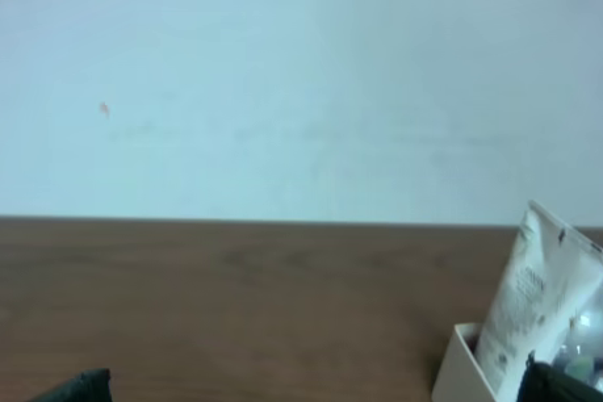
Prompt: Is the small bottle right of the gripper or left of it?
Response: right

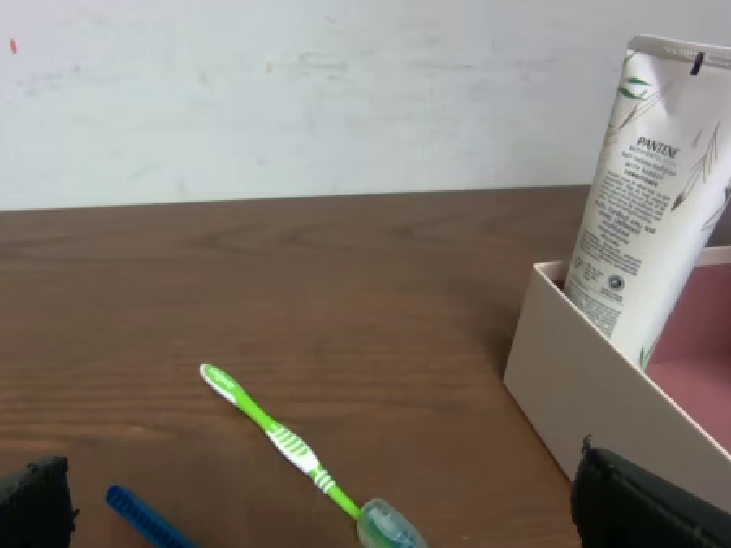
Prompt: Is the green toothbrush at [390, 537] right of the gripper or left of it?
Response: right

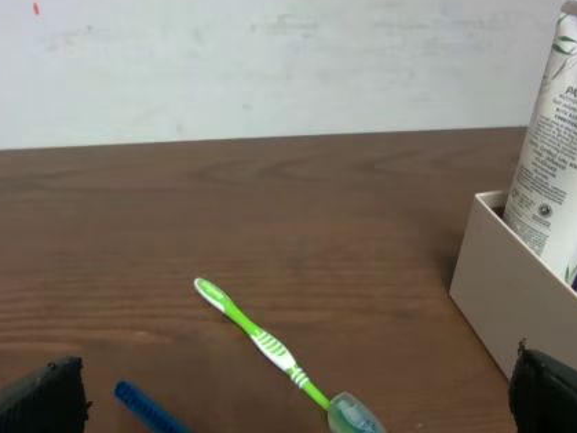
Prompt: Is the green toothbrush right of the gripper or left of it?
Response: right

